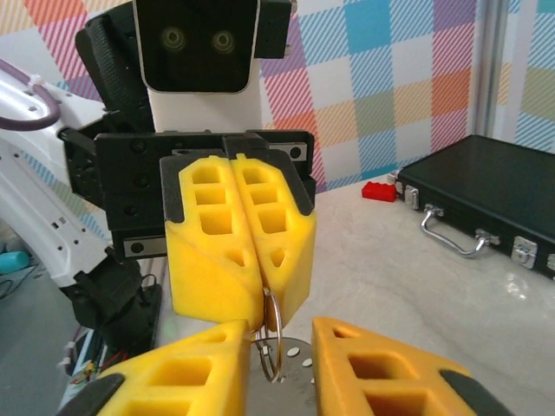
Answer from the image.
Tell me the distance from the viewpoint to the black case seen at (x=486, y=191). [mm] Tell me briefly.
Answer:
Looking through the camera, the black case seen at (x=486, y=191) is about 509 millimeters away.
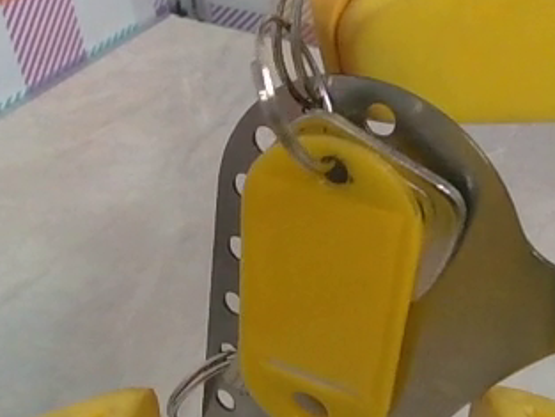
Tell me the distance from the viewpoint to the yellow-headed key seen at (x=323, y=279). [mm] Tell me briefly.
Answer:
Looking through the camera, the yellow-headed key seen at (x=323, y=279) is about 87 millimeters away.
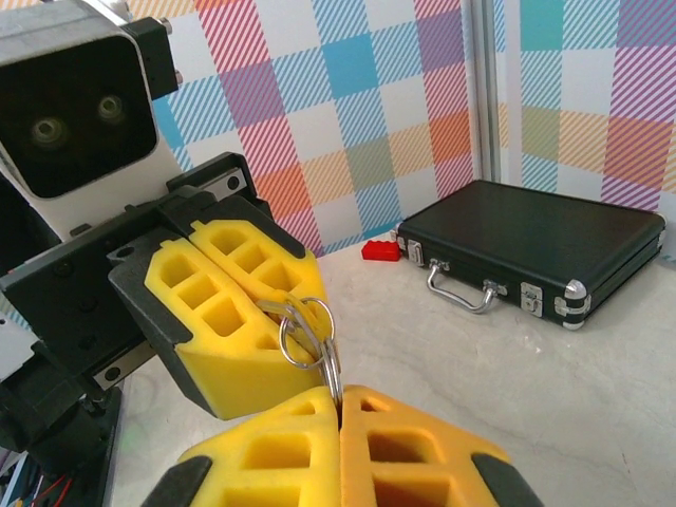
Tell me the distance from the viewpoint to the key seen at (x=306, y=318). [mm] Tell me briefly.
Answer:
Looking through the camera, the key seen at (x=306, y=318) is about 115 millimeters away.
